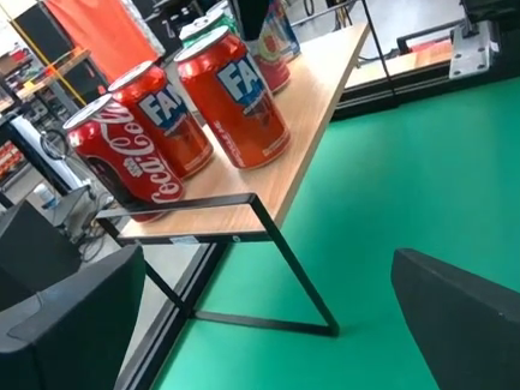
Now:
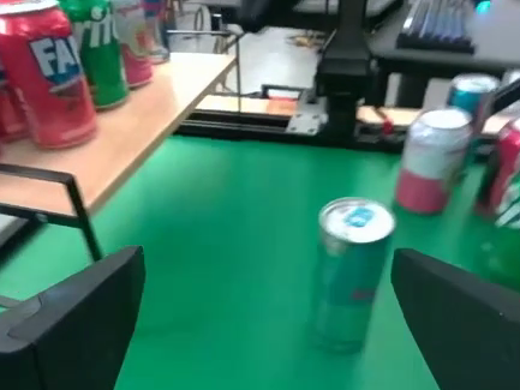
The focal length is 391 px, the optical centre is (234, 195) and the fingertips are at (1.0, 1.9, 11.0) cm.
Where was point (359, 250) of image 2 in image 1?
out of view
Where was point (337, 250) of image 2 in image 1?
out of view
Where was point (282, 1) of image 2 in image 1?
out of view
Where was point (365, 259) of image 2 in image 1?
out of view
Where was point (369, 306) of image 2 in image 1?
out of view
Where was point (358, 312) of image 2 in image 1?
out of view
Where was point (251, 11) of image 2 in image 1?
out of view
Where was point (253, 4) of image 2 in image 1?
out of view
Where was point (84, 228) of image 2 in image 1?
[275, 240]
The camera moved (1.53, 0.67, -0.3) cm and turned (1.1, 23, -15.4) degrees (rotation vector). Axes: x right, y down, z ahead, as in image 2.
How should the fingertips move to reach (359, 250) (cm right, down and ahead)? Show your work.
Same point in image 1: out of view, so can't triangulate
Depth by eye ≈ 27.2 cm
Right of the camera = (x - centre x) · depth / focal length = (359 - 234) · 27.2 / 391 = 8.7 cm
Down from the camera = (y - centre y) · depth / focal length = (250 - 195) · 27.2 / 391 = 3.8 cm
From the fingertips = (right, down, depth) - fingertips = (8.7, 3.8, 27.2) - (1.0, 1.9, 11.0) = (7.7, 1.9, 16.2) cm
Between the fingers? no
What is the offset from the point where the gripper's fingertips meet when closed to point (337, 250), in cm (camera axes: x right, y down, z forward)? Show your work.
Same point in image 1: out of view, so can't triangulate
Depth by eye ≈ 28.0 cm
Right of the camera = (x - centre x) · depth / focal length = (337 - 234) · 28.0 / 391 = 7.4 cm
Down from the camera = (y - centre y) · depth / focal length = (250 - 195) · 28.0 / 391 = 3.9 cm
From the fingertips = (right, down, depth) - fingertips = (7.4, 3.9, 28.0) - (1.0, 1.9, 11.0) = (6.4, 2.0, 17.0) cm
Between the fingers? no
